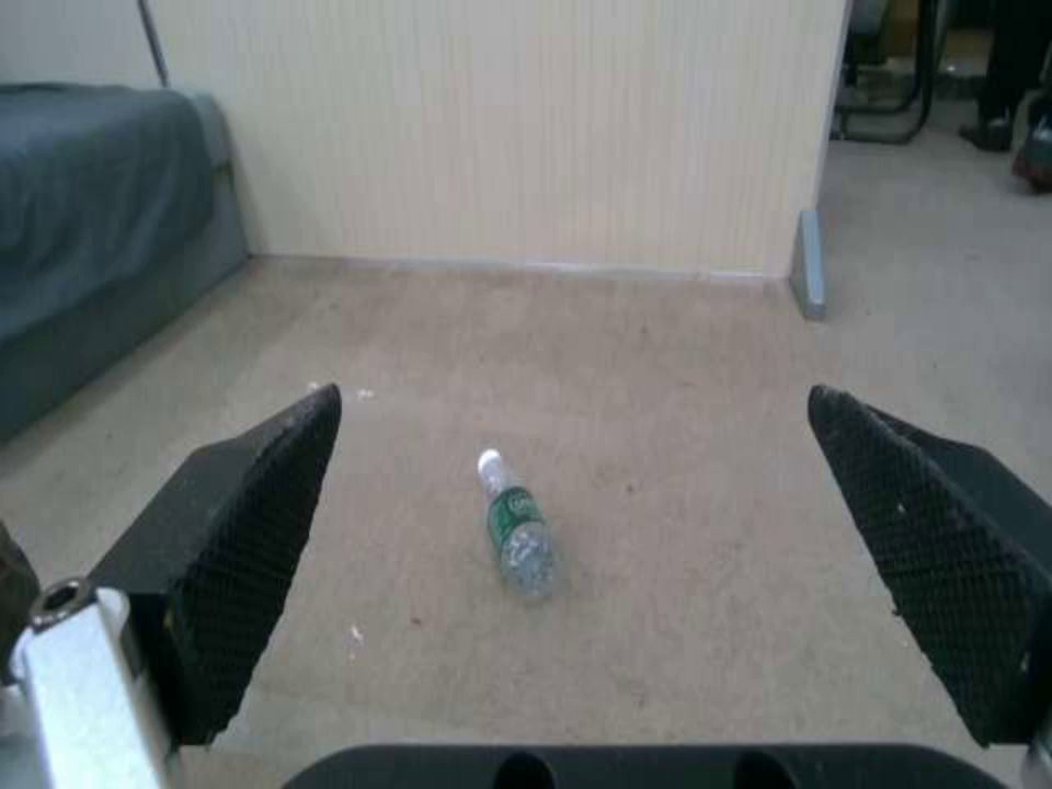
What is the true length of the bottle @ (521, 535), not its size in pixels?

around 6.5 inches

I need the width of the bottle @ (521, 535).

around 2.1 inches

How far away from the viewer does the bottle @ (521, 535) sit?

around 20.4 inches

